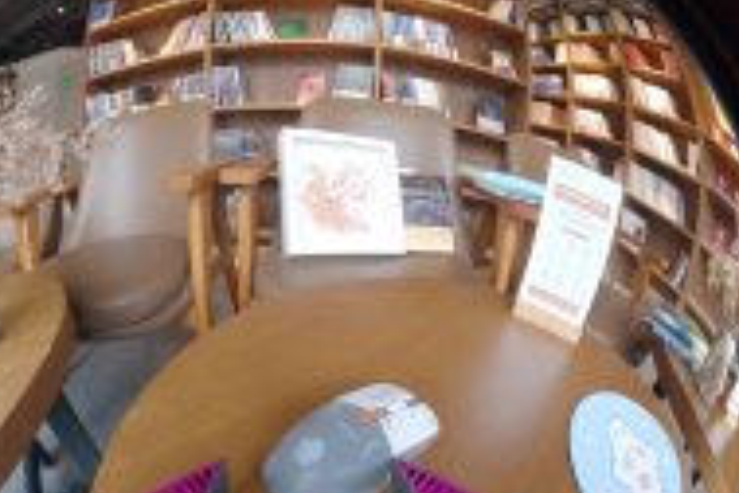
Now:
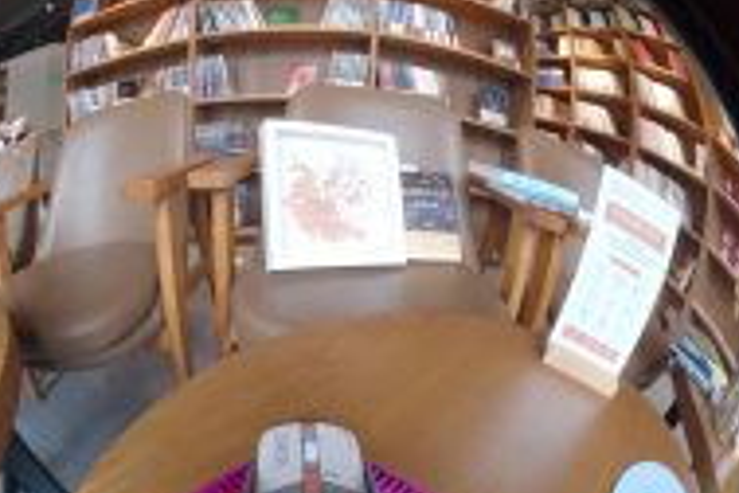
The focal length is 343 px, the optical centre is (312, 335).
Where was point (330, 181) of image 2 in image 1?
[339, 182]
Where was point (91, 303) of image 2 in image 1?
[129, 281]
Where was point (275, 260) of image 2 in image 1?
[292, 246]
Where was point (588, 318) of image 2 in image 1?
[548, 278]
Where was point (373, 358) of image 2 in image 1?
[373, 304]
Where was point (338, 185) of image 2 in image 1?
[345, 185]
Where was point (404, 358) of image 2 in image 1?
[397, 305]
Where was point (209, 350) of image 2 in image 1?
hidden
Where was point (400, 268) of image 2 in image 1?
[400, 256]
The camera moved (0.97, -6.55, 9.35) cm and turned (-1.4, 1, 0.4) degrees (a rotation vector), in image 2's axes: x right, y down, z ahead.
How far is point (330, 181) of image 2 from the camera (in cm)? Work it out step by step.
Match in image 1: (339, 182)
Lens distortion: too large to triangulate
Estimated depth: about 61.8 cm
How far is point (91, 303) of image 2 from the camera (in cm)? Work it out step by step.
Match in image 1: (129, 281)
Lens distortion: too large to triangulate
Estimated depth: about 52.2 cm
